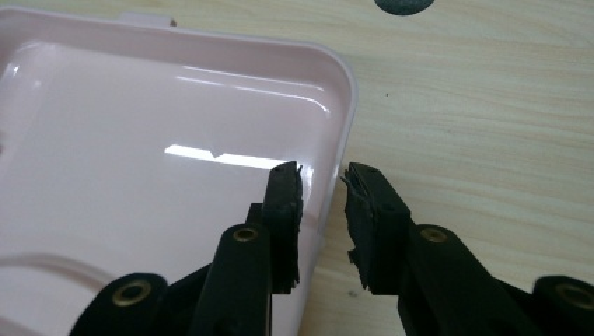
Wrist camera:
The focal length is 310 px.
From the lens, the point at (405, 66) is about 21.6cm away.
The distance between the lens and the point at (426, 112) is 20.8cm.
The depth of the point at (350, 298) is 20.4cm.
